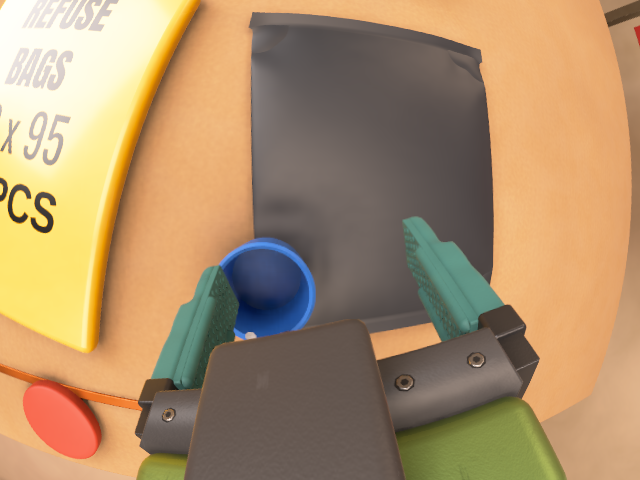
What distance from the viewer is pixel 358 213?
9.87 inches

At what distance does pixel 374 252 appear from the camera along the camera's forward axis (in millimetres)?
259

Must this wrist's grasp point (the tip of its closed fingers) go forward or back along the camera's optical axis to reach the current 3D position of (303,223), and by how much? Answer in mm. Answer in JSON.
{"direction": "forward", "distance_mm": 89}

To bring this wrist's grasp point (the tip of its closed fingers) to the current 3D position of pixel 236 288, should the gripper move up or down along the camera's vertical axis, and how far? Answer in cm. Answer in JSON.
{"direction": "down", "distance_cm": 2.7}

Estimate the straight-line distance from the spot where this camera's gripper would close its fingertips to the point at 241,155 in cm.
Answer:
13.1

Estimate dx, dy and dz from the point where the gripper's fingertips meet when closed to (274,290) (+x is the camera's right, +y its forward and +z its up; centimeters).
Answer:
(-3.5, 8.8, -2.8)

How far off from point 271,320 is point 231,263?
0.171ft

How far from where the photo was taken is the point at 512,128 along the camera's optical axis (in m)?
0.305

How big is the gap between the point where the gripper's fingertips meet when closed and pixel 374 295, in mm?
126

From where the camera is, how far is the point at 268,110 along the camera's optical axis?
0.230m

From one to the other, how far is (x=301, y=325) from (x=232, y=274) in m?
0.079

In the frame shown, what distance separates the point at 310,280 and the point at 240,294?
8.0cm

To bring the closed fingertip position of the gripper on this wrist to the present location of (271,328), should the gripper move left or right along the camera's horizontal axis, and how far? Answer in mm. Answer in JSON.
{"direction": "left", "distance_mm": 32}

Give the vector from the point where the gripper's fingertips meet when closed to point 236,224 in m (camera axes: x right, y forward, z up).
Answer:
(-0.066, 0.086, 0.026)

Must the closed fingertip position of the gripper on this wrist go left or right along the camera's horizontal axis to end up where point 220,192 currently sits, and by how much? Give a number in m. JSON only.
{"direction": "left", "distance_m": 0.078}

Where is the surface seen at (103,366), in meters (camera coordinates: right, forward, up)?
(-0.205, 0.223, -0.120)

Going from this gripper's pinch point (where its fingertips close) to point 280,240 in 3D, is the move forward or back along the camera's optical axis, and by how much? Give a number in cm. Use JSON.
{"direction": "forward", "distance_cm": 8.1}

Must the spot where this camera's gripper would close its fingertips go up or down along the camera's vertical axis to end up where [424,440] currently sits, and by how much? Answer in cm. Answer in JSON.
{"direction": "down", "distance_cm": 2.6}

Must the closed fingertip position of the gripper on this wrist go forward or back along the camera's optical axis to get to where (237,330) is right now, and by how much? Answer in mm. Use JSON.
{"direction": "forward", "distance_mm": 33}

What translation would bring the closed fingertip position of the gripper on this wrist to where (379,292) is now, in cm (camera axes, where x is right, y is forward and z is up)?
(5.5, 11.0, -3.4)
